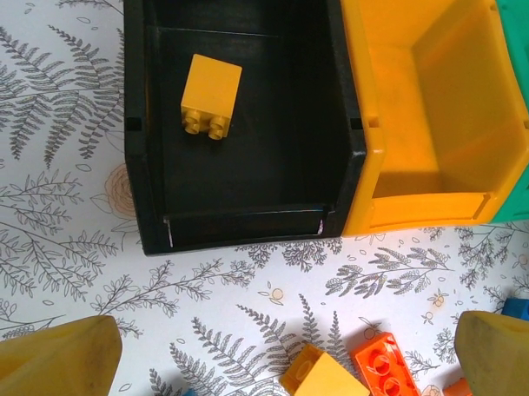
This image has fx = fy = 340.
From the camera's view, can you rule out the yellow brick seen at (x=213, y=79) being to the right of the blue brick seen at (x=524, y=309)?
[A] yes
[B] no

[A] yes

Of the yellow brick seen at (x=213, y=79) or the blue brick seen at (x=524, y=309), which would a left-moving sweep hit last?
[A] the yellow brick
[B] the blue brick

[A] the yellow brick

